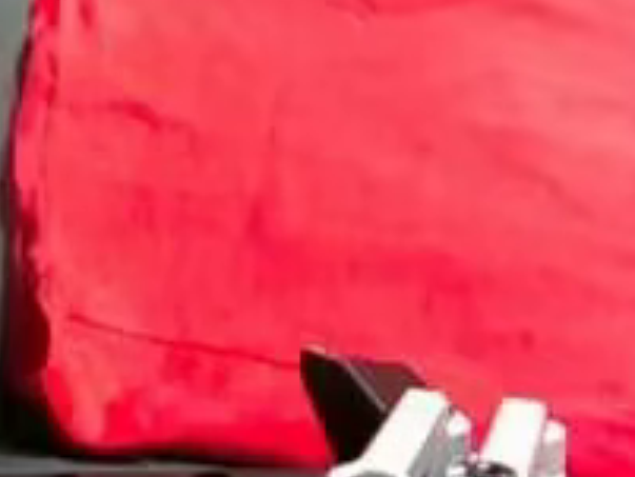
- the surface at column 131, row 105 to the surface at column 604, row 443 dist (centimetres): 17.4
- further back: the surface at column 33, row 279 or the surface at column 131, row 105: surface at column 131, row 105
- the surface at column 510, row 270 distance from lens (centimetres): 36.1
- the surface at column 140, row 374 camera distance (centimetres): 26.2
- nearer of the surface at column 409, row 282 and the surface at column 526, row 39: surface at column 409, row 282
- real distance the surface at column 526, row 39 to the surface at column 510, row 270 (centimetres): 17.4
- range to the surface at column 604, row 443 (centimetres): 31.6
